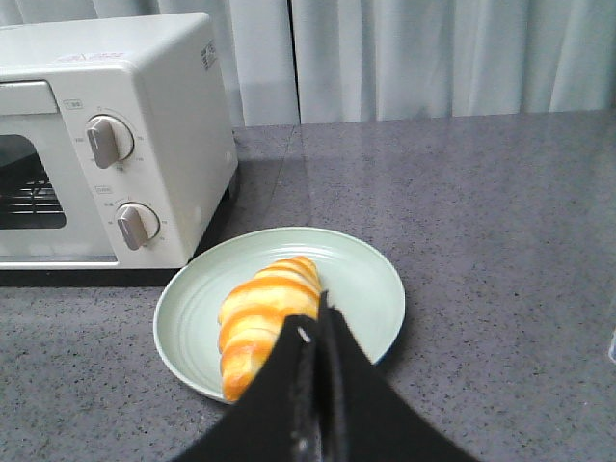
- Which sits further from the lens, the plate at x=357, y=280 or pixel x=277, y=153?
- pixel x=277, y=153
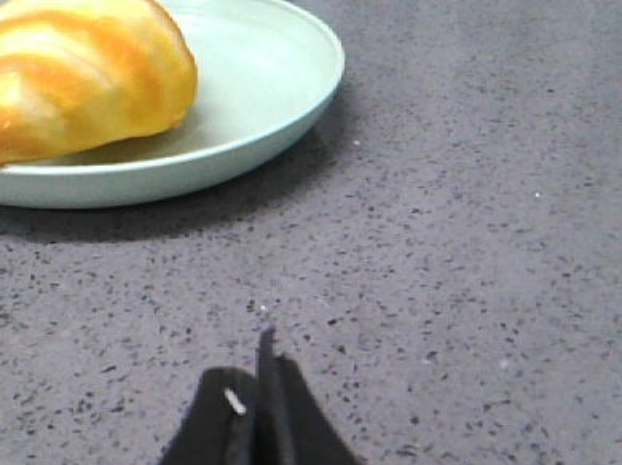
- Which sits further from the lens, the plate at x=275, y=86 or pixel x=174, y=255?
- the plate at x=275, y=86
